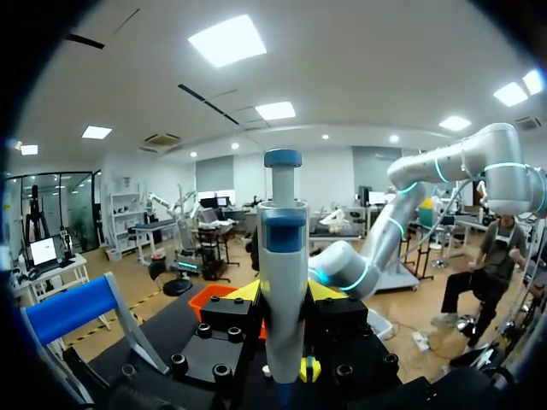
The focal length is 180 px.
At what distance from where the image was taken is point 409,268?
7.208ft

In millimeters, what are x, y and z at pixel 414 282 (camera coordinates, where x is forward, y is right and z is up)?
(1653, 1588, -827)

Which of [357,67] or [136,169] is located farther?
[136,169]

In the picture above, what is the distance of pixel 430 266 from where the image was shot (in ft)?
7.007

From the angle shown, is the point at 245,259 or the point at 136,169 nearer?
the point at 245,259

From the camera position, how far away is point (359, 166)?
492.7cm

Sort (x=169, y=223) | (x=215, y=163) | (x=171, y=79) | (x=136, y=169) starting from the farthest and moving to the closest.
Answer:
1. (x=215, y=163)
2. (x=136, y=169)
3. (x=169, y=223)
4. (x=171, y=79)

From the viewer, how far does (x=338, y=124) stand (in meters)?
3.260

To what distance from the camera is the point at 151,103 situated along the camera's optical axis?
68.78 inches

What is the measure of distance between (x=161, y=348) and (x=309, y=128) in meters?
3.995

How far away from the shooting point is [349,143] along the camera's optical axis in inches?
180.58

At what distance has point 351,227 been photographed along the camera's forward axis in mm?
1854

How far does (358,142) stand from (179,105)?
14.395 feet

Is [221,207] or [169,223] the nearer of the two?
[169,223]

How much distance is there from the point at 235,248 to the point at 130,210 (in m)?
2.999

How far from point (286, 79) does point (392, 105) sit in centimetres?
180.3

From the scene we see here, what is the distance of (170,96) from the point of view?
5.689 feet

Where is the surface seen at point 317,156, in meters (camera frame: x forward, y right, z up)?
(5.058, 1.026, 1.668)

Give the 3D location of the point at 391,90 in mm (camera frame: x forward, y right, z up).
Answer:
(1768, 1531, 1747)

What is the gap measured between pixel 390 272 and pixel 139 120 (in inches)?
177.85

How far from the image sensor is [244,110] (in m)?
2.680

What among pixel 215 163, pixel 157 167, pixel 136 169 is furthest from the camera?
pixel 215 163

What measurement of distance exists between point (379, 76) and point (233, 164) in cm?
480.9
